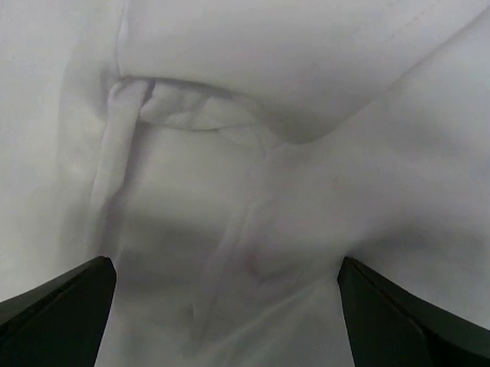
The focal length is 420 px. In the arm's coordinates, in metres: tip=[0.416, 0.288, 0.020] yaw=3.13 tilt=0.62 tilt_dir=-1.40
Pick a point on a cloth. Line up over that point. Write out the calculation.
Cloth: pixel (228, 124)
Where the gripper would land: (228, 264)
Offset right in the picture: about 0.000 m
Offset up in the picture: about 0.049 m
Picture right, in the arm's axes = (cos(yaw), sin(yaw)) = (cos(3.13), sin(3.13)) = (-1.000, 0.012)
Picture up, in the arm's axes = (-sin(yaw), cos(yaw)) = (-0.012, -1.000)
Move = offset right * picture right + offset up * picture up = 0.000 * (-1.000, 0.012) + 0.049 * (-0.012, -1.000) = (-0.001, -0.049) m
Target = tip + move = (0.416, 0.288) + (-0.001, -0.049) = (0.415, 0.239) m
Distance to move = sqrt((-0.001)^2 + (-0.049)^2) = 0.049 m
Lined up to begin with (within 0.02 m)? 0.049 >= 0.02, so no
